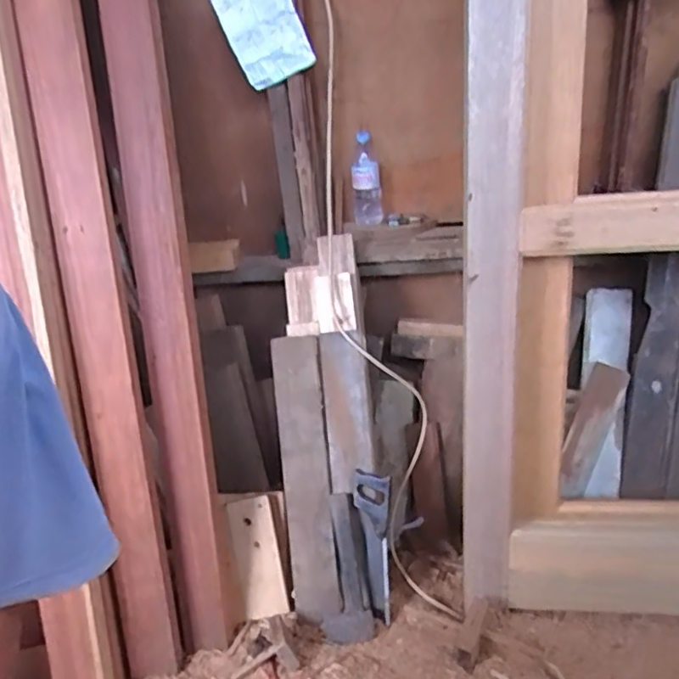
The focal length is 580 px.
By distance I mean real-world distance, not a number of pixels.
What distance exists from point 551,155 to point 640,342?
61.8 cm

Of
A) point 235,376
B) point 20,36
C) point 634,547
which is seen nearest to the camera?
point 20,36

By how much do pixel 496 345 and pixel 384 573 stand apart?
0.583m

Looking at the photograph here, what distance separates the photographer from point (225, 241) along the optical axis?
162.2cm

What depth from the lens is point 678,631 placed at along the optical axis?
126.1 centimetres

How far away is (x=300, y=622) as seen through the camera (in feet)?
4.437

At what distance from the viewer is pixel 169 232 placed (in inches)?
48.89

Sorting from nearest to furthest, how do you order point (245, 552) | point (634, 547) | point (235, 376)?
point (634, 547)
point (245, 552)
point (235, 376)

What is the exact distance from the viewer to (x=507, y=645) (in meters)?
1.230

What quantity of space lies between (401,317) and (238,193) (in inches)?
21.70

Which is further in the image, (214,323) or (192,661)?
(214,323)

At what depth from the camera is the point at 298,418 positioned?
1.393 meters

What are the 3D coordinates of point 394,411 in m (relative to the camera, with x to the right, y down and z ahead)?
(0.150, 0.196, 1.591)

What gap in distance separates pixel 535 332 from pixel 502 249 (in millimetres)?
262

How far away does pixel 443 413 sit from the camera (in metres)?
1.581

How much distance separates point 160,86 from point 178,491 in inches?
34.50

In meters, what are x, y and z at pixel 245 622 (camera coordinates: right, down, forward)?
(-0.224, 0.675, 1.384)

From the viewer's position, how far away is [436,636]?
4.163 ft

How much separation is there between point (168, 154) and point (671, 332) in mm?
1216

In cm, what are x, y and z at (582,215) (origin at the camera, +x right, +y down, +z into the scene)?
(44.8, -22.9, 106.9)

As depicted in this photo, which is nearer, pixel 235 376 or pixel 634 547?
pixel 634 547

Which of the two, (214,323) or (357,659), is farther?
(214,323)

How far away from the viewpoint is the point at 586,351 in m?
1.483
